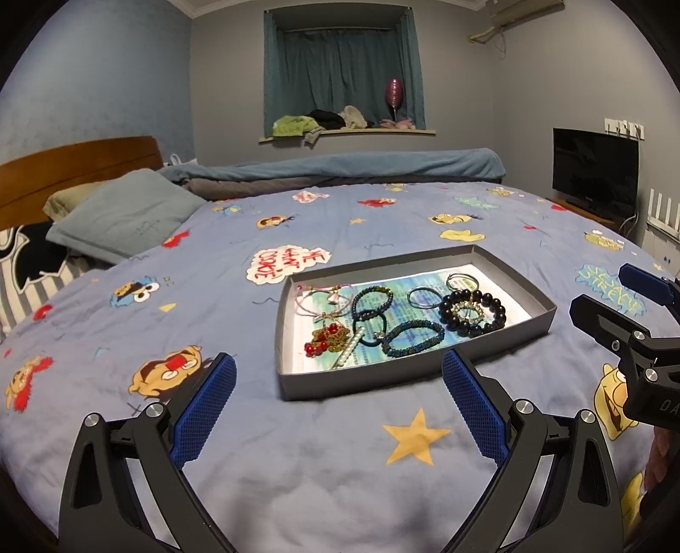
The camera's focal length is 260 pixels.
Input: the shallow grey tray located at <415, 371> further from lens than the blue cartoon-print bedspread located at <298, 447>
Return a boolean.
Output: True
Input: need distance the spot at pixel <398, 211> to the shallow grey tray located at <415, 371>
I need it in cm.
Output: Roughly 58.1 cm
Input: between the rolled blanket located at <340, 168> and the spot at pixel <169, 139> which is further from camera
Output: The spot at pixel <169, 139>
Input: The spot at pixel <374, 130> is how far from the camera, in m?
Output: Roughly 2.070 m
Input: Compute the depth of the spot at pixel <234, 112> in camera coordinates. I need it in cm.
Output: Roughly 185.9 cm
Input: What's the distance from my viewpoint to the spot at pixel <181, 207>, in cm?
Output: Roughly 88.6 cm
